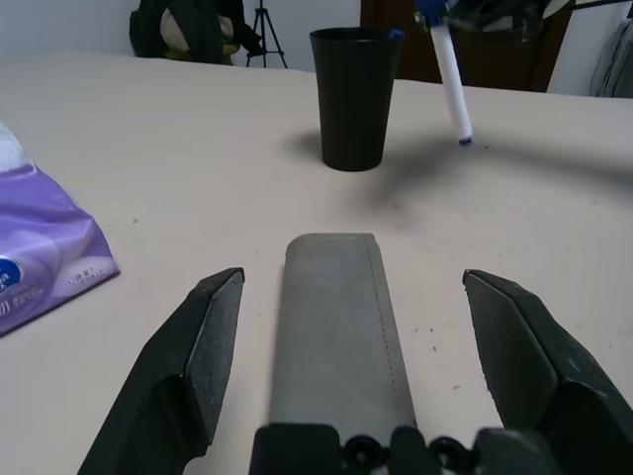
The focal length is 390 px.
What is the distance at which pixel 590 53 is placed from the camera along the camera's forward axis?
1.782 metres

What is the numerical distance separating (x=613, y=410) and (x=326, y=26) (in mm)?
2317

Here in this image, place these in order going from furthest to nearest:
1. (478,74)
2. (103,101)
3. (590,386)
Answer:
(478,74) → (103,101) → (590,386)

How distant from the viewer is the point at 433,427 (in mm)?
168

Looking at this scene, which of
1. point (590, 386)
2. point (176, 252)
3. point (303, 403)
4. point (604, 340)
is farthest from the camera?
point (176, 252)

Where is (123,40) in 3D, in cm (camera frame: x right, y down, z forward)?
(-78.2, -81.4, 154.3)

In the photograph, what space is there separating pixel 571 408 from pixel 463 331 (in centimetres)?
14.4

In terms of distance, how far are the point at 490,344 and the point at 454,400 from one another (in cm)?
9.0

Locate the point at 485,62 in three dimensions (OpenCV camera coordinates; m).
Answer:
(0.834, -0.893, 1.915)

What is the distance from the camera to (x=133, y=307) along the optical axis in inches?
9.17

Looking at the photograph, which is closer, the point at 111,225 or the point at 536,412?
the point at 536,412

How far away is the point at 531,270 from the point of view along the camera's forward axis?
25.3cm

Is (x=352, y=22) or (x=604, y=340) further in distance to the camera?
(x=352, y=22)

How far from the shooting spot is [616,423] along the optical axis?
65mm

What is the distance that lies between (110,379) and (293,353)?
0.095m

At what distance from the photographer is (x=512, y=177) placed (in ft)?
1.188

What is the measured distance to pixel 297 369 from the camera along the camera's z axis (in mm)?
168

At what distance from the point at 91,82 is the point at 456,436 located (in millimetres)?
789

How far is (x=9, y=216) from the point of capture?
0.692 feet

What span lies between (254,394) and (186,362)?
11.4 cm

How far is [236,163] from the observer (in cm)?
39.7

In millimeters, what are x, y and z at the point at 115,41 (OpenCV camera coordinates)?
(-799, -795, 1514)

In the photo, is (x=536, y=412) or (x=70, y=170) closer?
(x=536, y=412)
